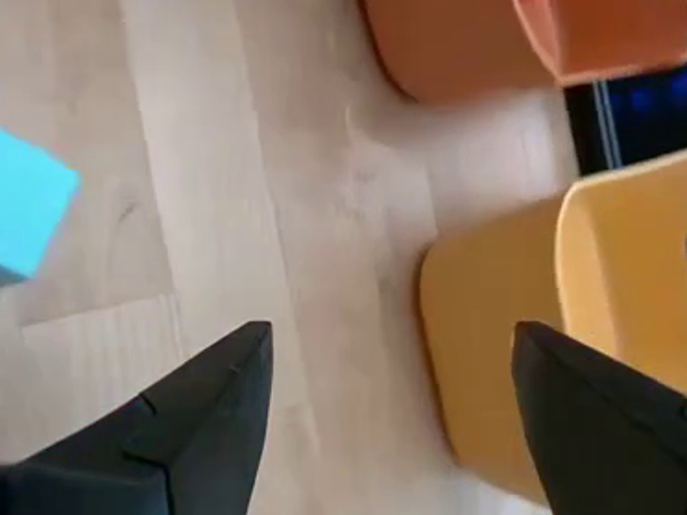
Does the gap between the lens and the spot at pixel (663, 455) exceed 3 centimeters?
Yes.

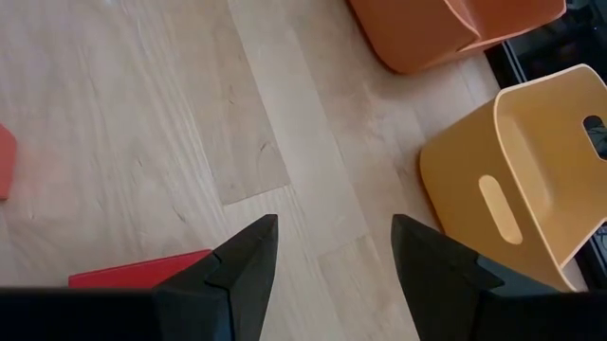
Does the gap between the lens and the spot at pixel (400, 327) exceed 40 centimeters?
No.

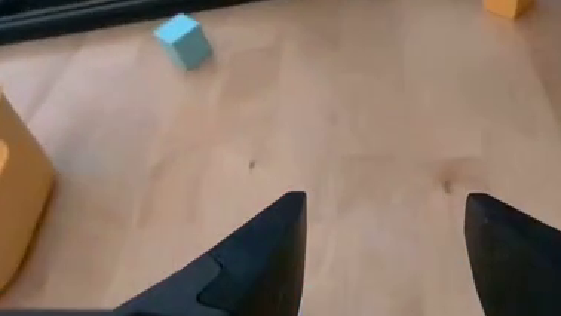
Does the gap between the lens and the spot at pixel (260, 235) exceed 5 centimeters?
Yes.

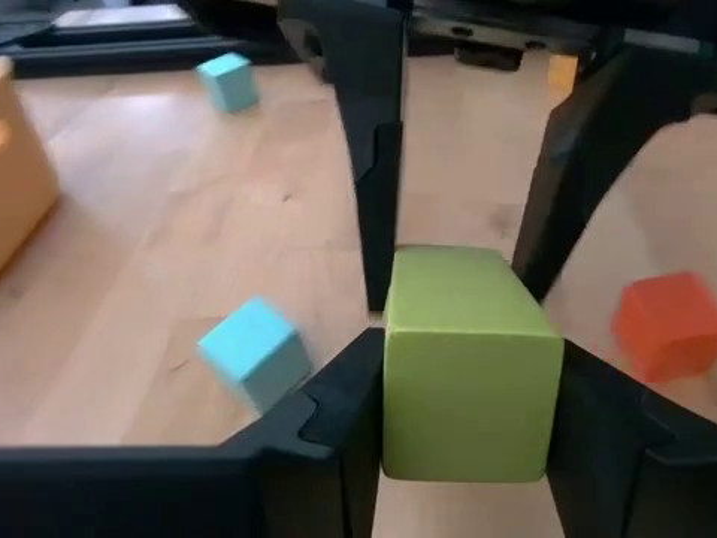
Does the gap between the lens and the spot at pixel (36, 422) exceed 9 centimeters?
Yes.

